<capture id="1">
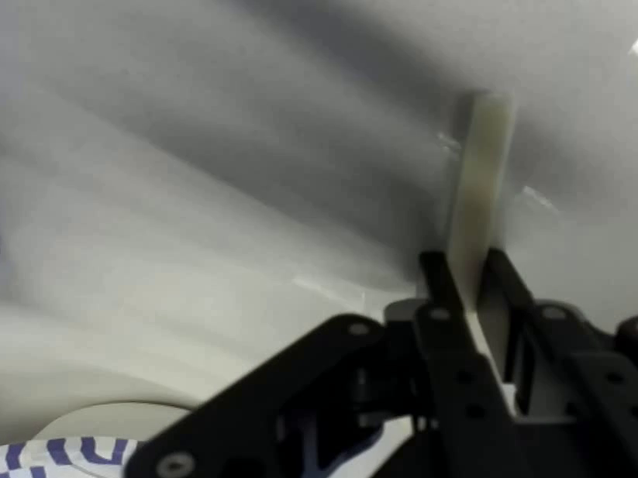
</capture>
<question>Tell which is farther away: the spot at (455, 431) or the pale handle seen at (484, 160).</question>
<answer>The pale handle seen at (484, 160).</answer>
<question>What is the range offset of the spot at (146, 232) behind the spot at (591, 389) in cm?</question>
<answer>Approx. 8.1 cm.</answer>
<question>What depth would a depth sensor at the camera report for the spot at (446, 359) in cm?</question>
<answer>Approx. 10.2 cm.</answer>
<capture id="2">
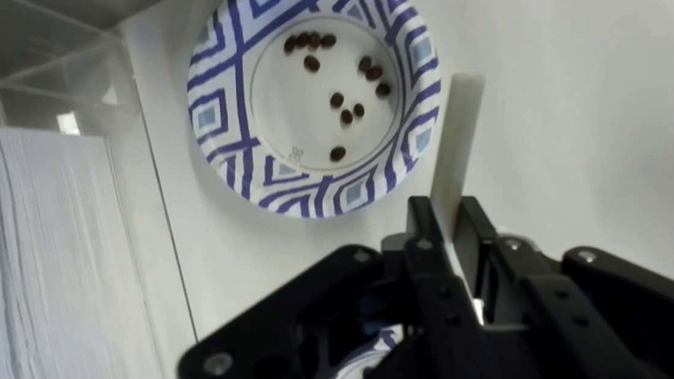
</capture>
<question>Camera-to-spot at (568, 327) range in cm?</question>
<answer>Approx. 8.5 cm.</answer>
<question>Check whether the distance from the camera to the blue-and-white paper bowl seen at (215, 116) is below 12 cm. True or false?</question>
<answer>False.</answer>
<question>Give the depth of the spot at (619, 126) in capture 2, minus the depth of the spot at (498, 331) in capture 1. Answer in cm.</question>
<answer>11.1 cm.</answer>
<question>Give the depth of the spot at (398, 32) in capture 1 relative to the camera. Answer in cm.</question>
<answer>Approx. 12.1 cm.</answer>
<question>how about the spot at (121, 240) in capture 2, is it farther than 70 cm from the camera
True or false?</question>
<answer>False.</answer>
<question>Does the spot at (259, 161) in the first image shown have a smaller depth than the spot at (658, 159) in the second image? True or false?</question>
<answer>True.</answer>
